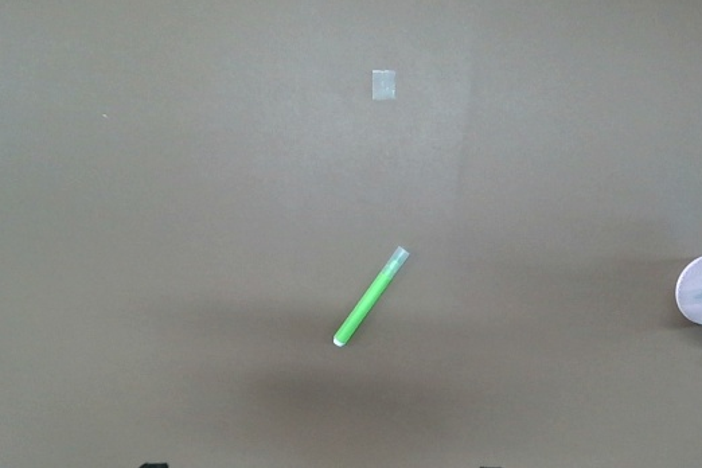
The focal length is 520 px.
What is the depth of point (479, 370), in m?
0.61
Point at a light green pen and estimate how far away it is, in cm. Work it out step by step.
Pixel: (369, 300)
Edges: (336, 345), (404, 250)
Apparent size = √((404 - 336)² + (345 - 250)²) = 117 px
Real size ≈ 13.2 cm
Distance = focal length · real size / apparent size = 520 · 13.2 / 117 = 58.7 cm
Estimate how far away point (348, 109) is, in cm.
56.2
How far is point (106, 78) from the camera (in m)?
0.56
